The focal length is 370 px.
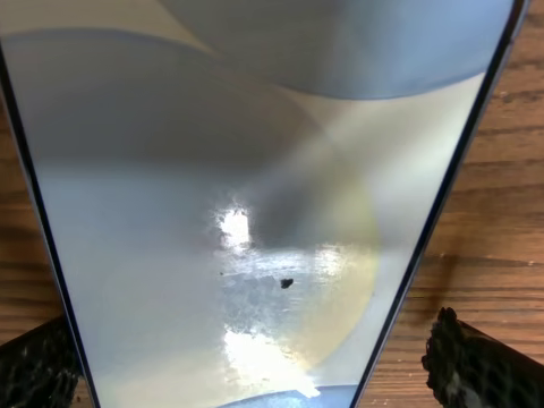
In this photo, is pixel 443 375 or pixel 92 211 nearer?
pixel 92 211

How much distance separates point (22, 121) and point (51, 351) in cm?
5.1

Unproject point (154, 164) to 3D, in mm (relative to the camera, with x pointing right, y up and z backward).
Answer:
(-22, 7, -69)

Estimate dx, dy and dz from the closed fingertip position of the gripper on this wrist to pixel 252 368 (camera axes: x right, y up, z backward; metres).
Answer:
(-0.002, -0.013, -0.009)

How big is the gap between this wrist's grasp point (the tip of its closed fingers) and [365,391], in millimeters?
49

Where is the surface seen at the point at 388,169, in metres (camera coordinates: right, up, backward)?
(0.023, 0.007, -0.074)

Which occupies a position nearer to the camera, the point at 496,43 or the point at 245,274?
the point at 496,43

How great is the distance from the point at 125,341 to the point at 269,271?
0.141ft

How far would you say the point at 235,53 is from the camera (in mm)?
60

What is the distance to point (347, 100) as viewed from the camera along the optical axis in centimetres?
6.6

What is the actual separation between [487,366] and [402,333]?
0.030m

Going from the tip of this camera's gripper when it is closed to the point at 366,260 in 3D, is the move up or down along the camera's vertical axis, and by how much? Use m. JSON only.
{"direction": "up", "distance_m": 0.021}

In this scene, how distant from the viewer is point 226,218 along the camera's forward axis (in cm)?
7.7

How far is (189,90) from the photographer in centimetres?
6.3

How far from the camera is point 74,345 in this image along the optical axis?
0.297 feet

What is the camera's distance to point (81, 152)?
2.63 inches

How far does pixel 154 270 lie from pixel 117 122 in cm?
3.4

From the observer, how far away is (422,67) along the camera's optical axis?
0.209 feet

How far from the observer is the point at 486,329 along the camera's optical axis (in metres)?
0.106

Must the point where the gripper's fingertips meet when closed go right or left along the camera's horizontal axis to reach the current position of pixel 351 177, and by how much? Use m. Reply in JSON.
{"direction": "right", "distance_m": 0.020}

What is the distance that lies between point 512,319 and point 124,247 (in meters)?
0.105

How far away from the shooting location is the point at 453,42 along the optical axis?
62mm

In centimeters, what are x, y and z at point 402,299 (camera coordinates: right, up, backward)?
(3.4, -2.5, -9.7)

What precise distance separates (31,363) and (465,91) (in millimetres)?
100
